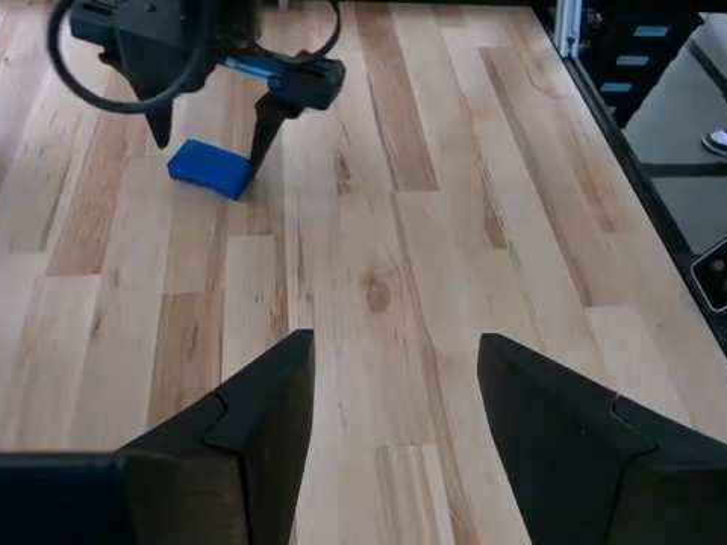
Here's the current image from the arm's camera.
How far is the point at <109, 239> from me, looking through this camera? (in millimeters) Leave out the unit. Answer: 361
How far is the point at <539, 183> from me, looking through this camera? (in millimeters) Leave out the unit. Answer: 442
How far is the point at <677, 432> from me, looking through this camera? (in millimeters) Leave out the unit. Answer: 65
How far is the point at <256, 196> from me, looking through this camera? (in millimeters) Leave out the unit. Answer: 400
How far is the point at <455, 273> from me, looking through this camera? (in millimeters) Leave out the unit. Answer: 378
How far is the point at <443, 117> from me, looking through this camera? (in millimeters) Leave out the unit. Answer: 480
From this vantage point, how far off is the point at <287, 447>? (in millimeters) Leave out the unit. Answer: 81
